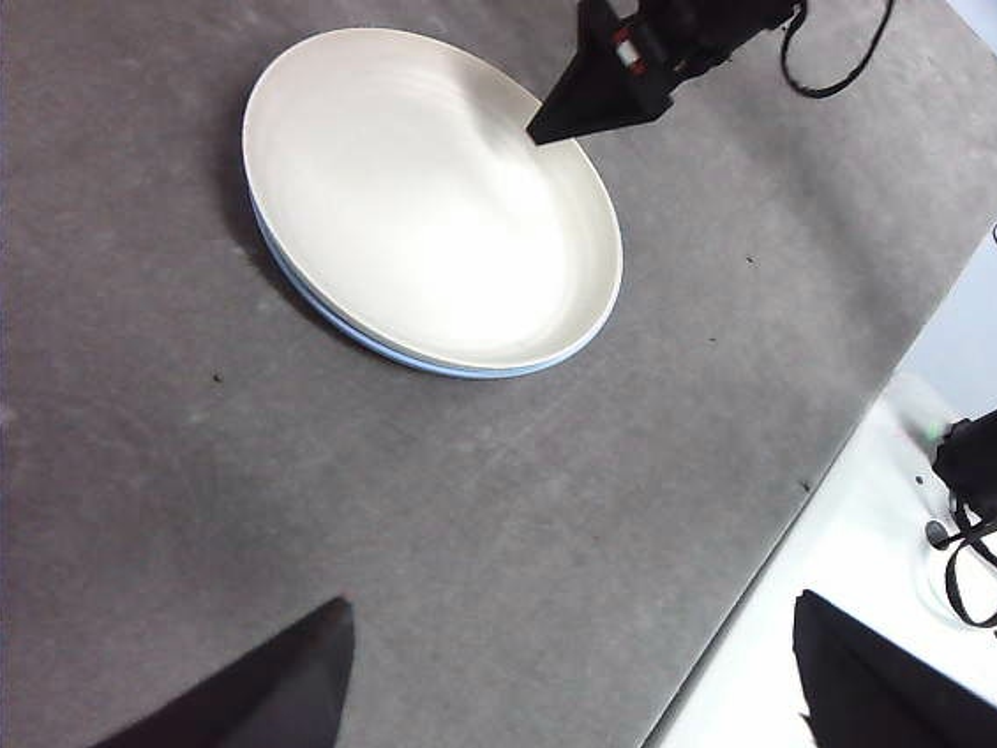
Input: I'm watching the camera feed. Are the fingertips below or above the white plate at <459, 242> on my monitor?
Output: below
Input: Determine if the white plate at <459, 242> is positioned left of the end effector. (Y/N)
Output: Y
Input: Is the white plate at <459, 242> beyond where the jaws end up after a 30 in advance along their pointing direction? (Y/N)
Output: N
